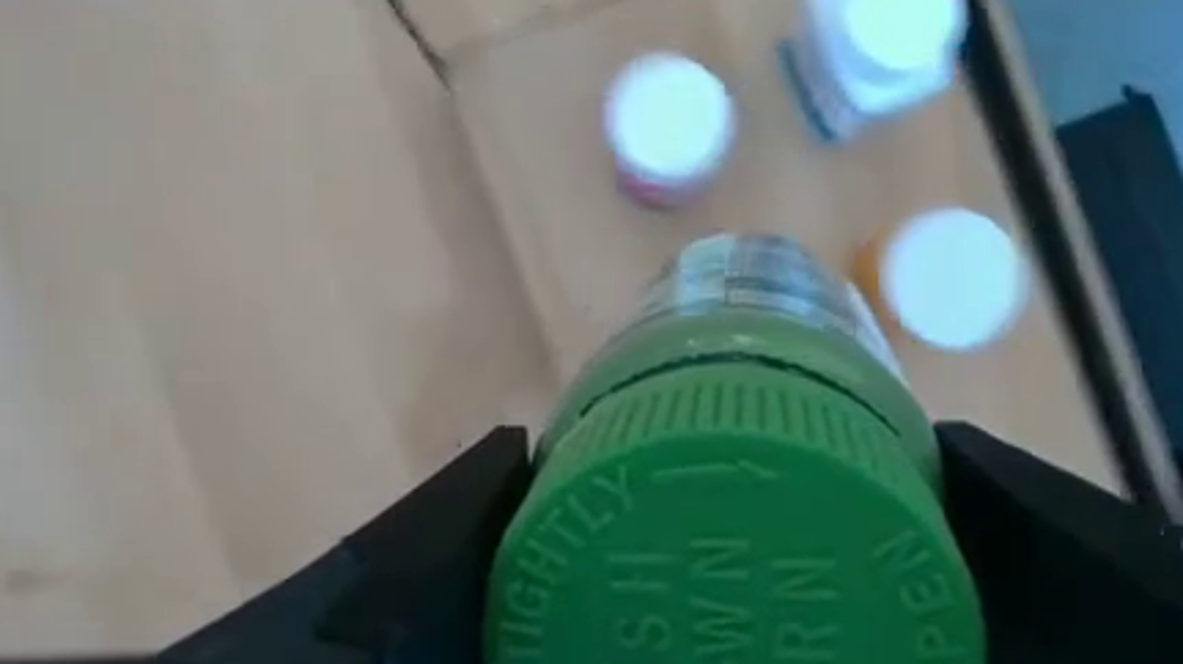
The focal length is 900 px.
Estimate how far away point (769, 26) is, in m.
0.360
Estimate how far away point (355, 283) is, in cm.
40.0
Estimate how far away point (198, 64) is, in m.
0.400
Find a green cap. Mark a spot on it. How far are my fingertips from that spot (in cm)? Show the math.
Where the fingertips would meet: at (718, 476), depth ~ 10.9 cm
Green cap: at (717, 588), depth ~ 7.4 cm
Forward = object depth - fingertip depth = 7.4 - 10.9 = -3.5 cm
Right of the fingertips ~ -0.3 cm
Down from the fingertips ~ 0.4 cm
Distance = sqrt(forward**2 + right**2 + down**2) = sqrt((-3.5)**2 + (-0.3)**2 + 0.4**2) = 3.5 cm
